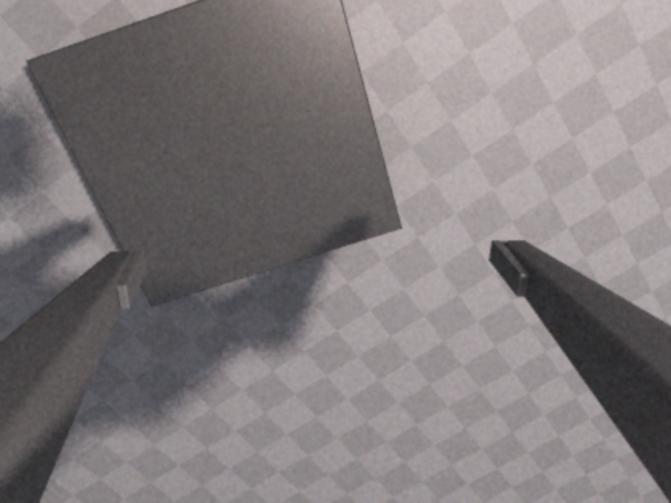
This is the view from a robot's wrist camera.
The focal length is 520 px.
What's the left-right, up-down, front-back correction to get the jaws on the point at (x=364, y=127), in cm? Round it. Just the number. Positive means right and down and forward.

[+2, -1, +8]

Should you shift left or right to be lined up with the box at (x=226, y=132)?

left

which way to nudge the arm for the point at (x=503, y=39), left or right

right

